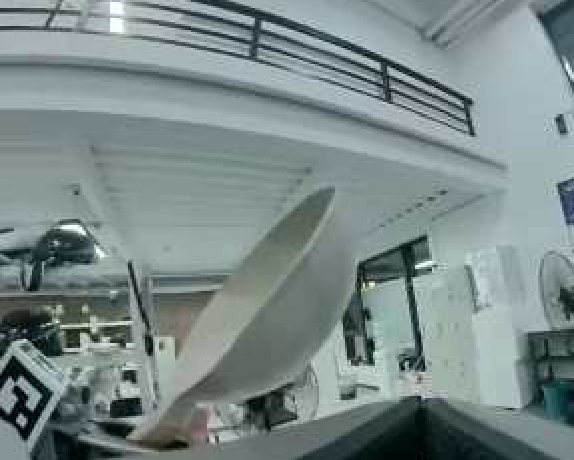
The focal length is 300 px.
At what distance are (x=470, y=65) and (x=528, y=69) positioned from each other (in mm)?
980

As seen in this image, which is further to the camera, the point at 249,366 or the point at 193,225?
the point at 193,225

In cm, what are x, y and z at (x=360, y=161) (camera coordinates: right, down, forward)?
(55.9, -55.5, 238.1)

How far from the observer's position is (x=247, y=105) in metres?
2.064

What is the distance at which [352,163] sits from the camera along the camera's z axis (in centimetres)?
242.3

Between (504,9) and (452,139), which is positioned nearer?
(452,139)

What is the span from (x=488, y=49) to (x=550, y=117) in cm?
150.4

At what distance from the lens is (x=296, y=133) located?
212.2 cm

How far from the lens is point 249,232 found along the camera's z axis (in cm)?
480.7

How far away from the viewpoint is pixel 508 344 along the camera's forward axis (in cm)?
230.7

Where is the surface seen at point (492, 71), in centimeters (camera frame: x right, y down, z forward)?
(248.3, -220.2, 309.0)

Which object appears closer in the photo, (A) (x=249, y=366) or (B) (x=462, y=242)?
(A) (x=249, y=366)

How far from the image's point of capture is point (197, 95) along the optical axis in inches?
77.85

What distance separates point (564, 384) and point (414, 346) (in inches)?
124.01

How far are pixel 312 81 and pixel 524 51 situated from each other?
9.390 feet

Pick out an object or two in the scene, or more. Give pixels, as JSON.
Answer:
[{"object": "pan", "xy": [255, 312]}]

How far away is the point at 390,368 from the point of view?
476.2 centimetres

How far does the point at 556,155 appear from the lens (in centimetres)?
227.0
